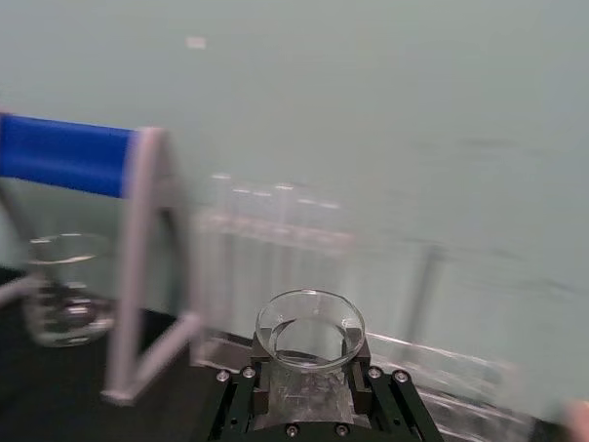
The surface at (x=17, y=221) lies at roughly 54.8 centimetres from the camera.
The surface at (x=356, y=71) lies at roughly 37.2 centimetres from the camera.
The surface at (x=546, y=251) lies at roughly 36.6 centimetres from the camera.
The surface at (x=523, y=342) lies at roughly 40.0 centimetres from the camera.
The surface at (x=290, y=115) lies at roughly 40.8 centimetres from the camera.
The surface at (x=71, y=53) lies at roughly 46.9 centimetres from the camera.
